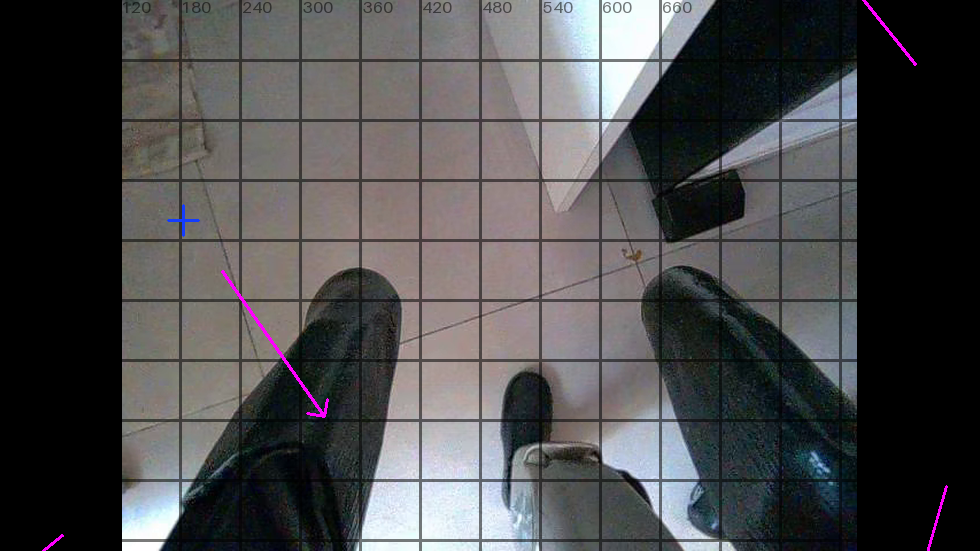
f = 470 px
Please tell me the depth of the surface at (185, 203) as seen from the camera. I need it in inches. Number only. 27.0
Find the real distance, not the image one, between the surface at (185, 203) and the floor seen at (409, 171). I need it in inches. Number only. 13.4
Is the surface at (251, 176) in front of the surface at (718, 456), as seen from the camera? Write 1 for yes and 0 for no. 0
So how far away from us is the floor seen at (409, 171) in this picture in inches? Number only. 26.4
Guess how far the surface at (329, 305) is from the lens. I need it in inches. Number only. 3.2
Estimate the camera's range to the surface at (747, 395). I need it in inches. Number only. 2.7
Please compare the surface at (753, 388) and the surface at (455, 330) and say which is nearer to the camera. surface at (753, 388)
